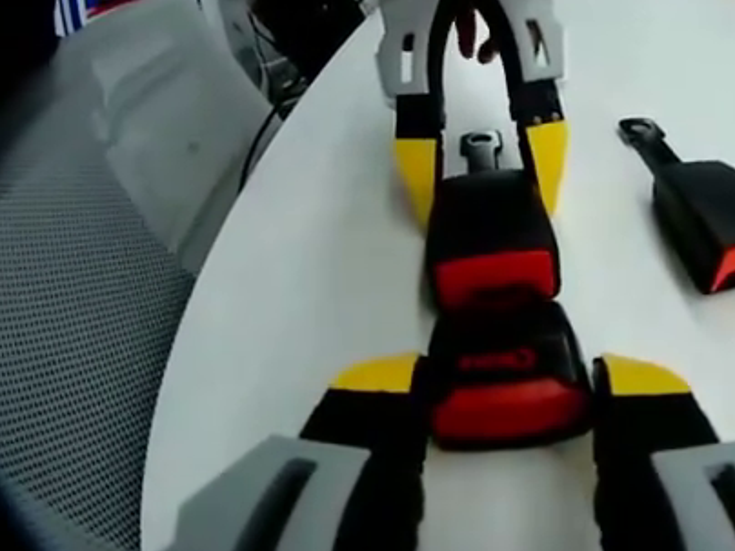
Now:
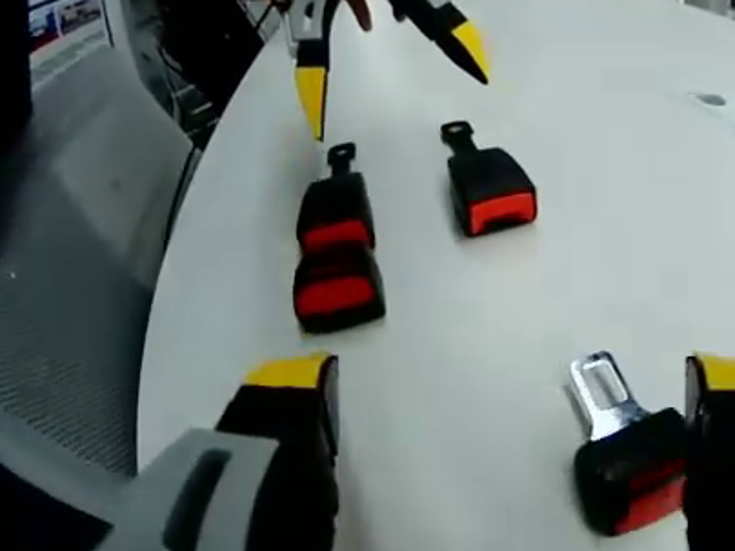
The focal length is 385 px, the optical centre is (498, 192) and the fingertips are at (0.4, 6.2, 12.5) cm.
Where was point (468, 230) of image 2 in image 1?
[705, 281]
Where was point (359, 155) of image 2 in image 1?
[504, 146]
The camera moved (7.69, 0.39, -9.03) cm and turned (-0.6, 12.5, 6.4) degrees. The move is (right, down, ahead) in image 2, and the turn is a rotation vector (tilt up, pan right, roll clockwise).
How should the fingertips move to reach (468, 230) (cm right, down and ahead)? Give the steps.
In image 1: (705, 281)
Lens distortion: too large to triangulate
Depth by eye ≈ 24.6 cm
Right of the camera = (x - centre x) · depth / focal length = (468 - 498) · 24.6 / 385 = -1.9 cm
Down from the camera = (y - centre y) · depth / focal length = (230 - 192) · 24.6 / 385 = 2.4 cm
Offset = (right, down, depth) - fingertips = (-1.9, 2.4, 24.6) - (0.4, 6.2, 12.5) = (-2.3, -3.8, 12.1) cm
Between the fingers? no
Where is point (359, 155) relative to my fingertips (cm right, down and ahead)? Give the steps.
In image 1: (504, 146)
Lens distortion: too large to triangulate
Depth by eye ≈ 33.9 cm
Right of the camera ≈ -12.9 cm
Down from the camera ≈ -3.4 cm
Offset = (right, down, depth) - fingertips = (-12.9, -3.4, 33.9) - (0.4, 6.2, 12.5) = (-13.3, -9.6, 21.4) cm
Between the fingers? no
